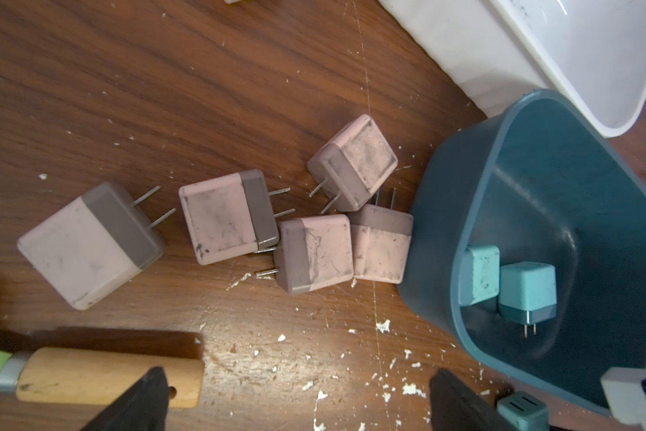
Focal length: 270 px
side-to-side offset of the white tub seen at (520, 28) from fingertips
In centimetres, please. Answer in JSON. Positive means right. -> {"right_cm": 12.7}
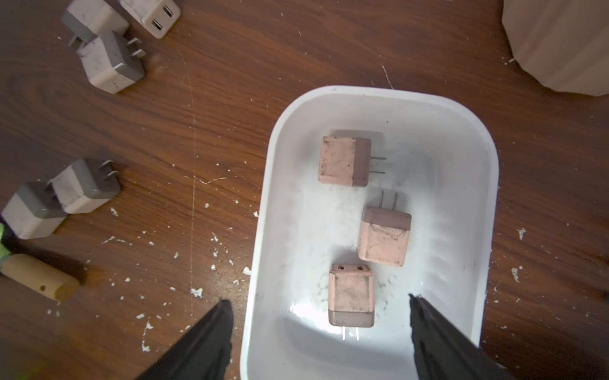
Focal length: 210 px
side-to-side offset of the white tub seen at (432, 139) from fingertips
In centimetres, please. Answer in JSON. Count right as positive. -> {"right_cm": 10.8}
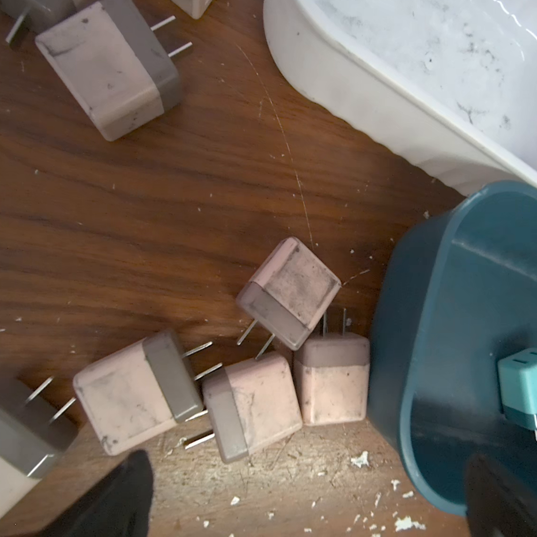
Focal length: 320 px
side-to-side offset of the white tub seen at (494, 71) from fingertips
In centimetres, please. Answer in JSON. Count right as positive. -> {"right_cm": 14.4}
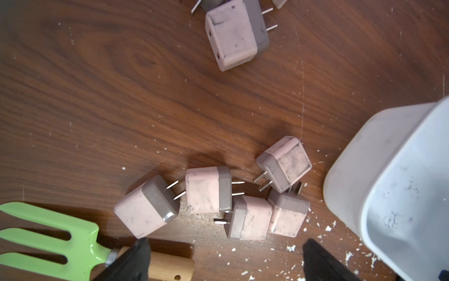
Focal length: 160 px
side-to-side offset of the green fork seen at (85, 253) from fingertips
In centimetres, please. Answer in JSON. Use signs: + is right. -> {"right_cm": -13.8}
